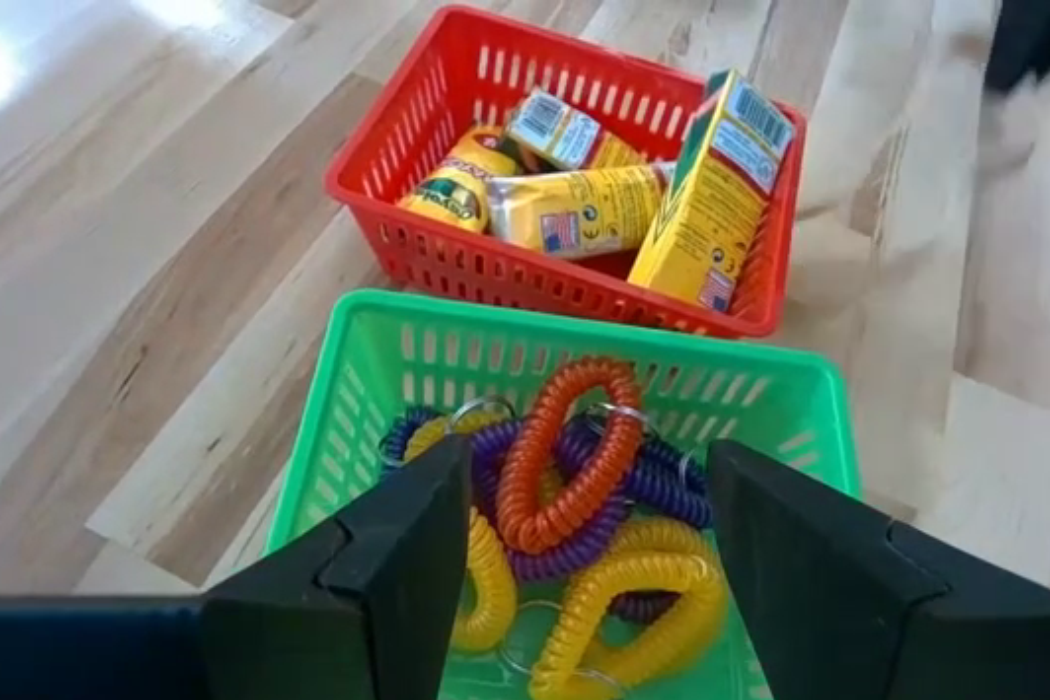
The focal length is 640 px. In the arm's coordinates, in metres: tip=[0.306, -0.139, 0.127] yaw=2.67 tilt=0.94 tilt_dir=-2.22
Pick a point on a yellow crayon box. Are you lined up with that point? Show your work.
Yellow crayon box: pixel (705, 225)
Spot straight below the gripper: (501, 581)
Gap right in the picture ≈ 0.065 m
Gap up in the picture ≈ 0.117 m
Picture right, in the arm's axes = (cos(yaw), sin(yaw)) = (cos(2.67), sin(2.67)) = (-0.891, 0.454)
Picture up, in the arm's axes = (-sin(yaw), cos(yaw)) = (-0.454, -0.891)
Move = gap right · picture right + gap up · picture up = 0.065 · (-0.891, 0.454) + 0.117 · (-0.454, -0.891) = (-0.111, -0.075) m
Goal = tip + move = (0.306, -0.139) + (-0.111, -0.075) = (0.195, -0.214) m
Distance to move = √((-0.111)² + (-0.075)²) = 0.134 m
Lined up (within 0.02 m)? 0.134 ≥ 0.02, so no
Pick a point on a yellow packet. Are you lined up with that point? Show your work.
Yellow packet: pixel (573, 215)
Spot straight below the gripper: (501, 581)
Gap right in the picture ≈ 0.019 m
Gap up in the picture ≈ 0.120 m
Picture right, in the arm's axes = (cos(yaw), sin(yaw)) = (cos(2.67), sin(2.67)) = (-0.891, 0.454)
Picture up, in the arm's axes = (-sin(yaw), cos(yaw)) = (-0.454, -0.891)
Move = gap right · picture right + gap up · picture up = 0.019 · (-0.891, 0.454) + 0.120 · (-0.454, -0.891) = (-0.071, -0.098) m
Goal = tip + move = (0.306, -0.139) + (-0.071, -0.098) = (0.235, -0.237) m
Distance to move = √((-0.071)² + (-0.098)²) = 0.121 m
Lined up (within 0.02 m)? 0.121 ≥ 0.02, so no
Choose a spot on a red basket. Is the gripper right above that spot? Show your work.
Red basket: pixel (480, 58)
Spot straight below the gripper: (501, 581)
Gap right in the picture ≈ -0.017 m
Gap up in the picture ≈ 0.209 m
Picture right, in the arm's axes = (cos(yaw), sin(yaw)) = (cos(2.67), sin(2.67)) = (-0.891, 0.454)
Picture up, in the arm's axes = (-sin(yaw), cos(yaw)) = (-0.454, -0.891)
Move = gap right · picture right + gap up · picture up = -0.017 · (-0.891, 0.454) + 0.209 · (-0.454, -0.891) = (-0.080, -0.194) m
Goal = tip + move = (0.306, -0.139) + (-0.080, -0.194) = (0.226, -0.333) m
Distance to move = √((-0.080)² + (-0.194)²) = 0.210 m
Lined up (within 0.02 m)? 0.210 ≥ 0.02, so no
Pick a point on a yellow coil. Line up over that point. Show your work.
Yellow coil: pixel (662, 559)
Spot straight below the gripper: (501, 581)
Gap right in the picture ≈ 0.043 m
Gap up in the picture ≈ 0.006 m
Picture right, in the arm's axes = (cos(yaw), sin(yaw)) = (cos(2.67), sin(2.67)) = (-0.891, 0.454)
Picture up, in the arm's axes = (-sin(yaw), cos(yaw)) = (-0.454, -0.891)
Move = gap right · picture right + gap up · picture up = 0.043 · (-0.891, 0.454) + 0.006 · (-0.454, -0.891) = (-0.041, 0.014) m
Goal = tip + move = (0.306, -0.139) + (-0.041, 0.014) = (0.265, -0.125) m
Distance to move = √((-0.041)² + 0.014²) = 0.043 m
Already lined up (within 0.02 m)? 0.043 ≥ 0.02, so no
